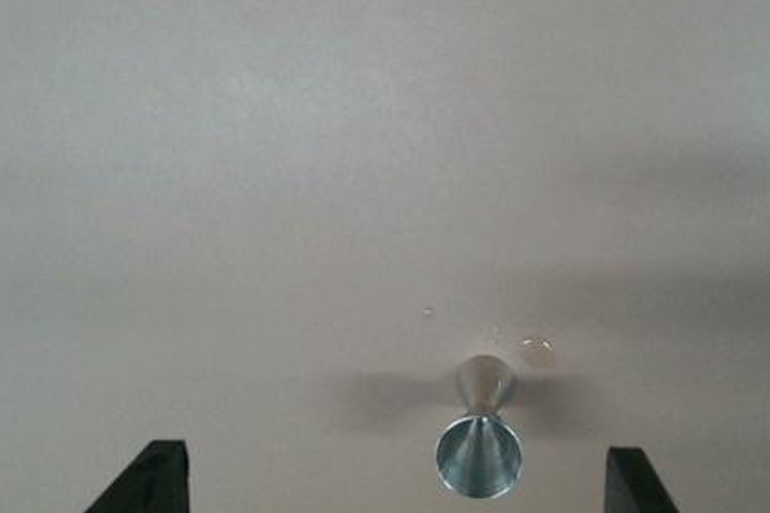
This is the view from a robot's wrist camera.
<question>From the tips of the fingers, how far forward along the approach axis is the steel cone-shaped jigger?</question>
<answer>227 mm.</answer>
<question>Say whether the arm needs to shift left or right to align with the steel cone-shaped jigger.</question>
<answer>Right.</answer>
